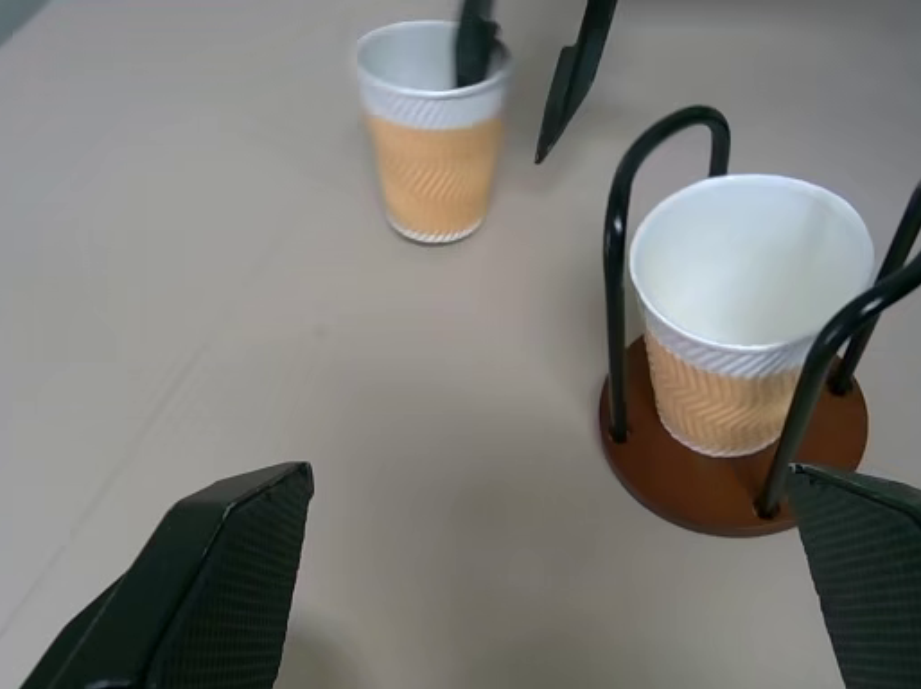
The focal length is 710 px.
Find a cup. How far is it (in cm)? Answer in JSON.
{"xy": [438, 130], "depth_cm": 32.0}
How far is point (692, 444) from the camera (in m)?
0.288
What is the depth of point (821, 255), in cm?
24.2
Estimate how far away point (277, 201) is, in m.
0.426
